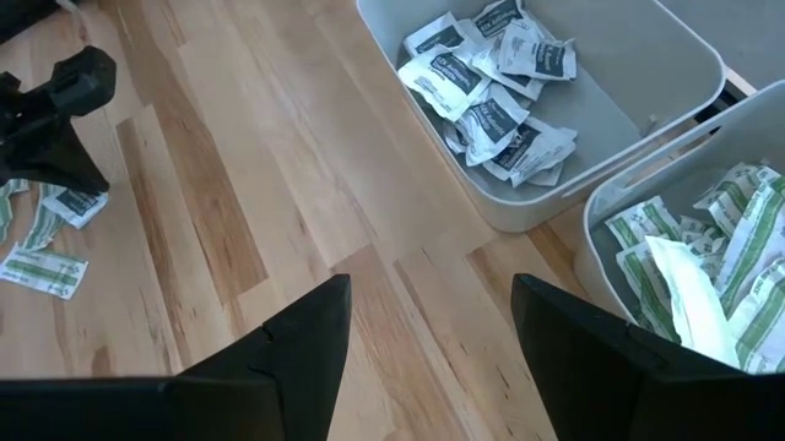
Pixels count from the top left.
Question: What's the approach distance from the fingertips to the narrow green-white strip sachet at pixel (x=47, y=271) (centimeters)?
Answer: 21.5

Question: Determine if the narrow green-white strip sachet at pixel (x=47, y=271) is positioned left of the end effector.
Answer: Yep.

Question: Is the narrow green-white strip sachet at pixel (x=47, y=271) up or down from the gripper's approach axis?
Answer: down

